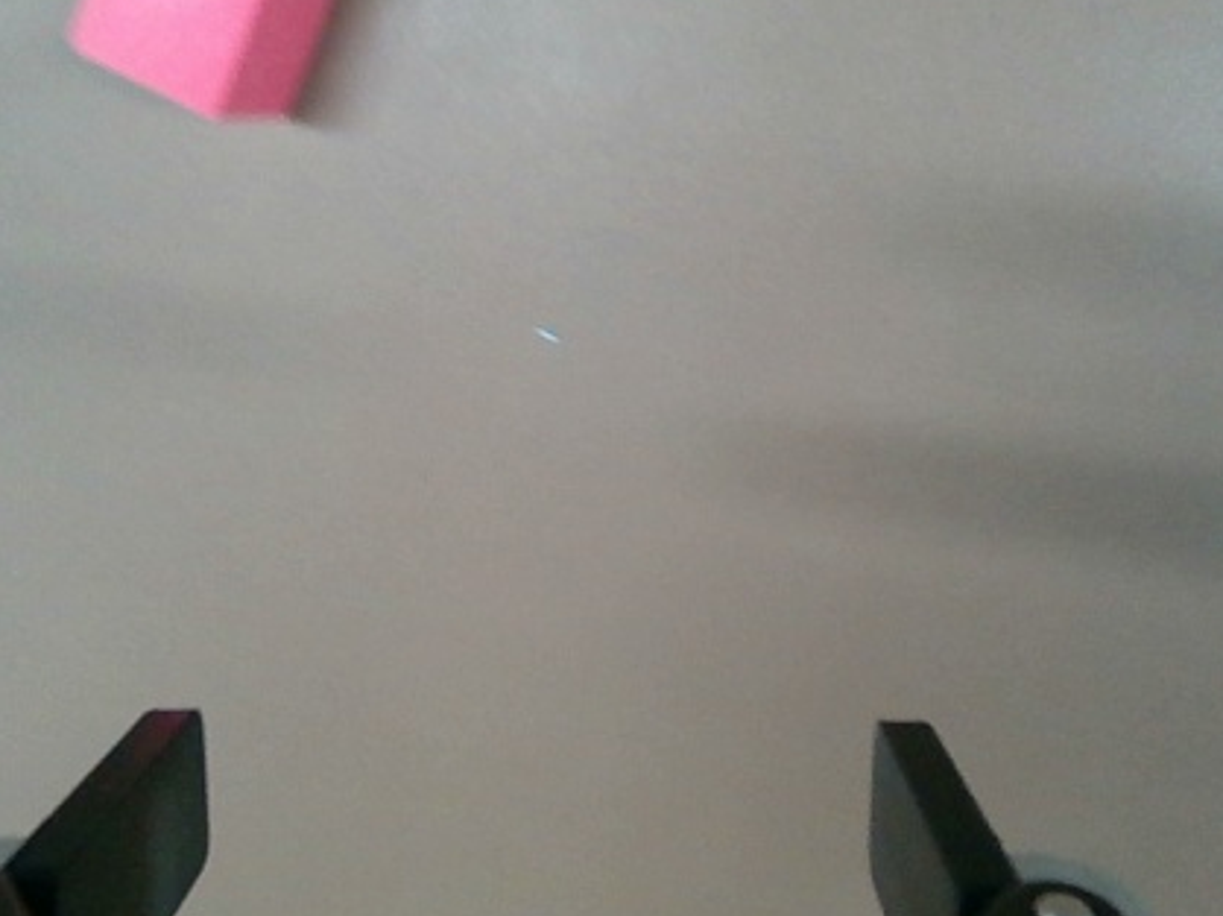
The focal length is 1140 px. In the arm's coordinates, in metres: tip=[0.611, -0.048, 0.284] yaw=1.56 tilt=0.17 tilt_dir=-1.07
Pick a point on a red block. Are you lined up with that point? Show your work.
Red block: pixel (203, 4)
Going straight down, the gripper lands at: (696, 381)
Offset right in the picture ~ -0.162 m
Offset up in the picture ~ 0.143 m
Picture right, in the arm's axes = (cos(yaw), sin(yaw)) = (cos(1.56), sin(1.56)) = (0.011, 1.000)
Picture up, in the arm's axes = (-sin(yaw), cos(yaw)) = (-1.000, 0.011)
Move = offset right * picture right + offset up * picture up = -0.162 * (0.011, 1.000) + 0.143 * (-1.000, 0.011) = (-0.145, -0.160) m
New position = tip + move = (0.611, -0.048) + (-0.145, -0.160) = (0.466, -0.208) m
Distance to move = sqrt((-0.145)**2 + (-0.160)**2) = 0.216 m
Lined up (within 0.02 m)? 0.216 >= 0.02, so no
